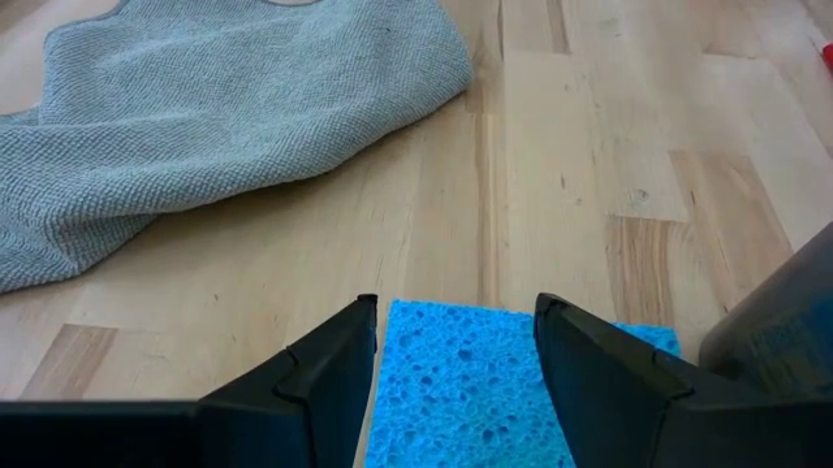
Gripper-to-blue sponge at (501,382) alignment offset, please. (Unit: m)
0.017 metres right / 0.039 metres down

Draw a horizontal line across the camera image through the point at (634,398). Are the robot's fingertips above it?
yes

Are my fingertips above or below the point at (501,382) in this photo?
above

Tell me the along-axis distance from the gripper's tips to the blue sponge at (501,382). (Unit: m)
0.020 metres

